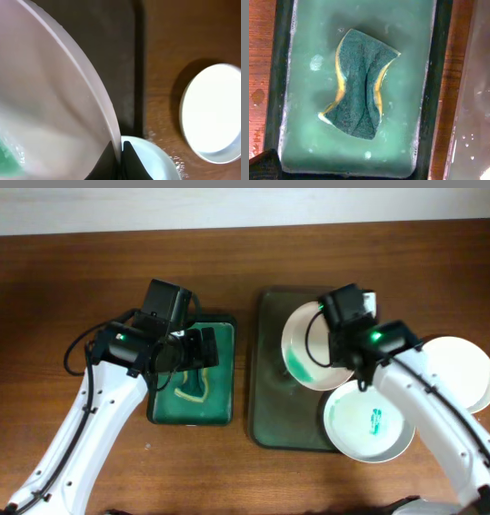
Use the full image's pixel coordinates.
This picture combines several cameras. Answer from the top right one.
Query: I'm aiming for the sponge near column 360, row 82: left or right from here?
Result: Left, I think.
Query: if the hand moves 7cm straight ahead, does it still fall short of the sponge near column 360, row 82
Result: yes
